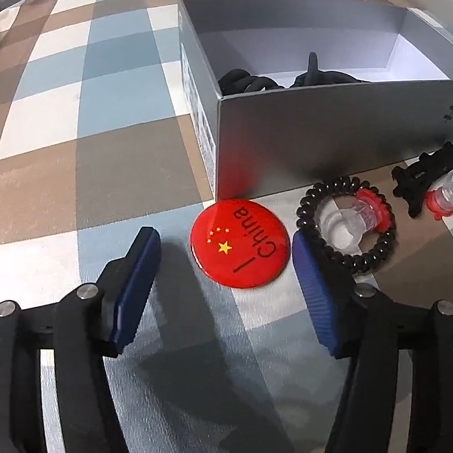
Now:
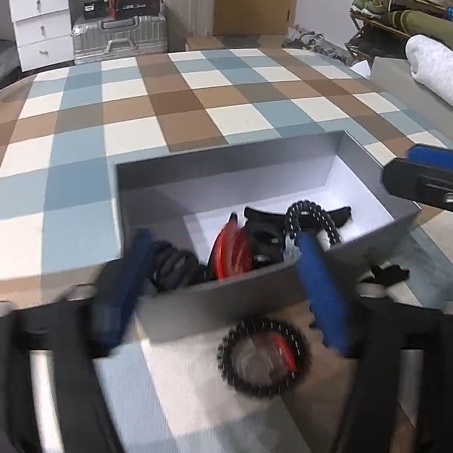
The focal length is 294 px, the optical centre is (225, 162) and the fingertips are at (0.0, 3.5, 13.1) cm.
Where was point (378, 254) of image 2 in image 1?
out of view
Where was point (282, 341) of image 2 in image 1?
[371, 196]
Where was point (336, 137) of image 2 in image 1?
[399, 13]
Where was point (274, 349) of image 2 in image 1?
[362, 205]
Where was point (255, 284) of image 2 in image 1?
[342, 105]
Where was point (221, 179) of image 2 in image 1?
[287, 35]
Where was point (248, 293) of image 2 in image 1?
[332, 128]
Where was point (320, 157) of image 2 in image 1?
[382, 32]
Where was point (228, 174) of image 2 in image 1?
[293, 30]
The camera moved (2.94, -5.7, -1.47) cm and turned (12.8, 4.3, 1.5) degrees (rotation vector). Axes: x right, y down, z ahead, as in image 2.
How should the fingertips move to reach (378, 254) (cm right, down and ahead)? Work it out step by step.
Same point in image 1: out of view, so can't triangulate
Depth ≈ 17.3 cm
Right of the camera ≈ 10.4 cm
Down from the camera ≈ 6.3 cm
Offset = (right, down, depth) - fingertips = (10.4, 6.3, 17.3) - (0.0, 3.5, 13.1) = (10.4, 2.8, 4.2) cm
Is that point where the fingertips would close? no
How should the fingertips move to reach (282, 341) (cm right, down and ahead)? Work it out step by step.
Same point in image 1: (371, 196)
Lens distortion: too large to triangulate
Depth ≈ 13.8 cm
Right of the camera ≈ 3.2 cm
Down from the camera ≈ 9.9 cm
Offset = (right, down, depth) - fingertips = (3.2, 9.9, 13.8) - (0.0, 3.5, 13.1) = (3.2, 6.4, 0.7) cm
Is that point where the fingertips would close? no
